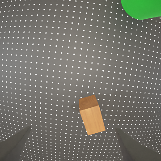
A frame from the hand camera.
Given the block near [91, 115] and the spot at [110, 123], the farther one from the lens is the spot at [110, 123].
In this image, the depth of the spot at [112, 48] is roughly 176 millimeters.
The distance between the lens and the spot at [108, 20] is 167 millimeters.
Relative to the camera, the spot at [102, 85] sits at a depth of 189 millimeters.
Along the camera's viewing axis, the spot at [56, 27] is 167 millimeters out.
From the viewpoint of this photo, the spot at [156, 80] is 190 millimeters away.
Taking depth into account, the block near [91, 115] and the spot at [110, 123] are 73 millimeters apart.
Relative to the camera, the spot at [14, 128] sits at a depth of 205 millimeters.
